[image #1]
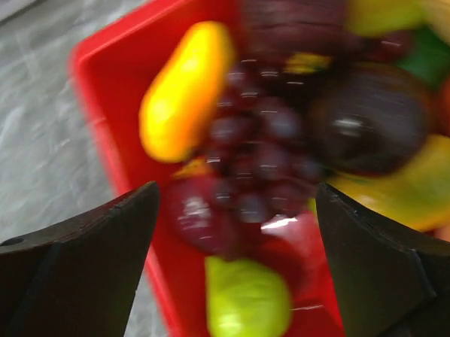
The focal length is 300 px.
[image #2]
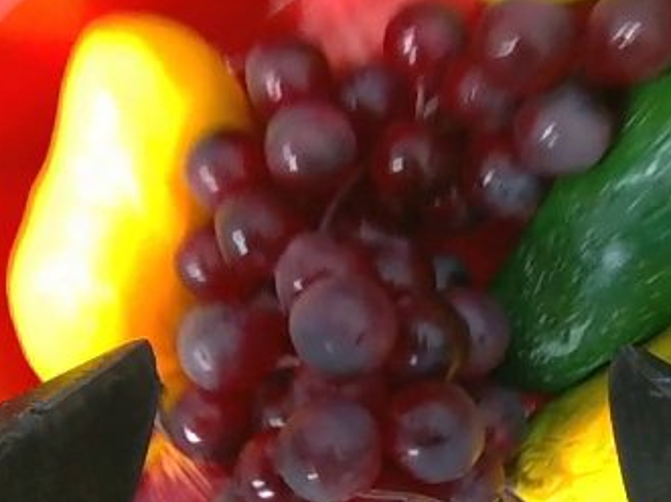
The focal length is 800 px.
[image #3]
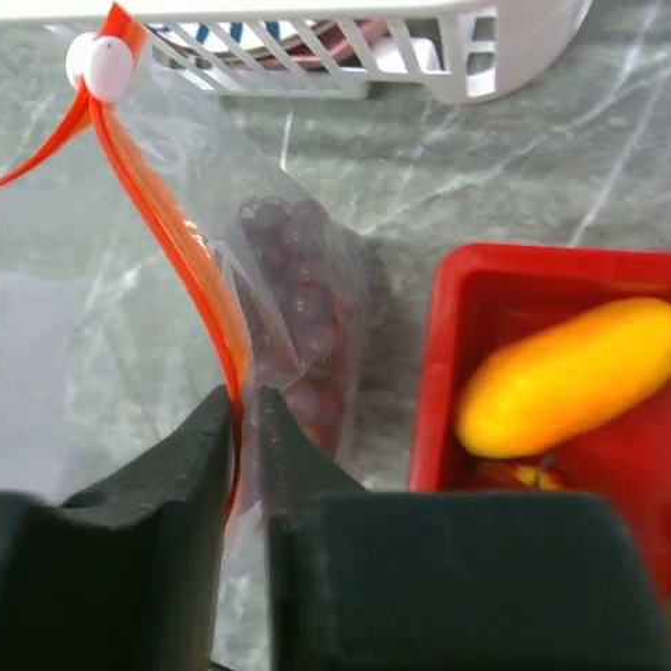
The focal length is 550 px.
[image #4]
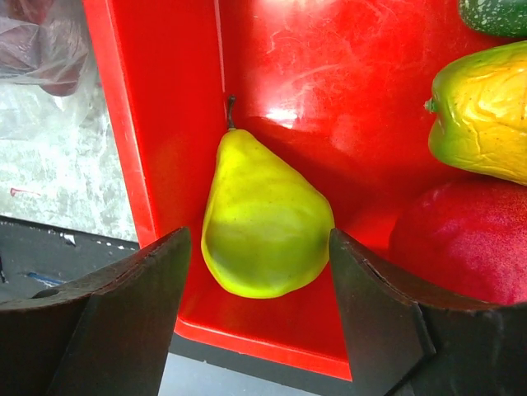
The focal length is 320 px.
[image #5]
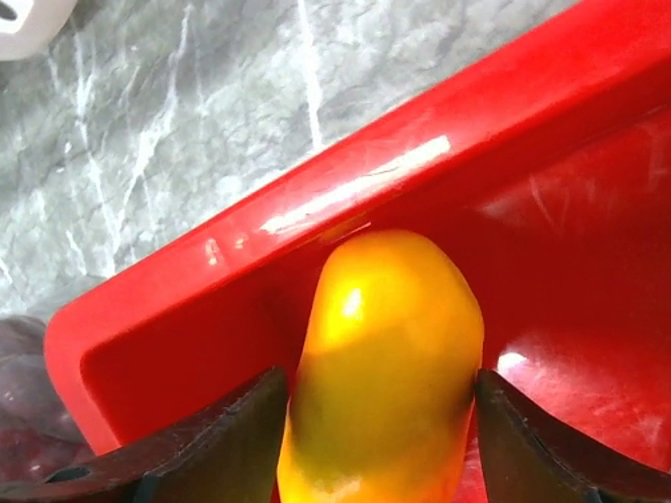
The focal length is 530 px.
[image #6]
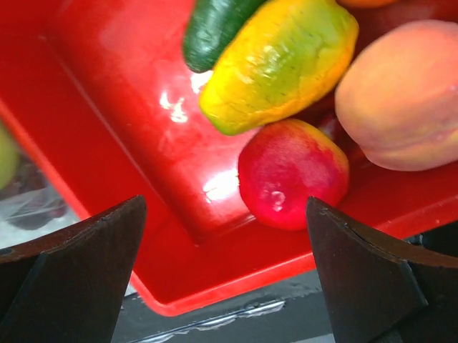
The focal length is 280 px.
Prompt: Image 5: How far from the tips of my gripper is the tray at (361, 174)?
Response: 2.7 in

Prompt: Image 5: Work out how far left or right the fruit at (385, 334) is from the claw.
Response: 0.1 in to the right

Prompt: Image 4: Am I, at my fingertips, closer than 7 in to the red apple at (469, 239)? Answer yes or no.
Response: yes

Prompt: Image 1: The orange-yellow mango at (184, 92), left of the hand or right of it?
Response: left

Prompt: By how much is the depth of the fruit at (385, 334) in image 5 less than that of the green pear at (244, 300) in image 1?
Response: 3.8 in

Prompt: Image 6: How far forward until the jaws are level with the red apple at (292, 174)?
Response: 1.0 in

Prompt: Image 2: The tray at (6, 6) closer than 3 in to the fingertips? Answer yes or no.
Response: no

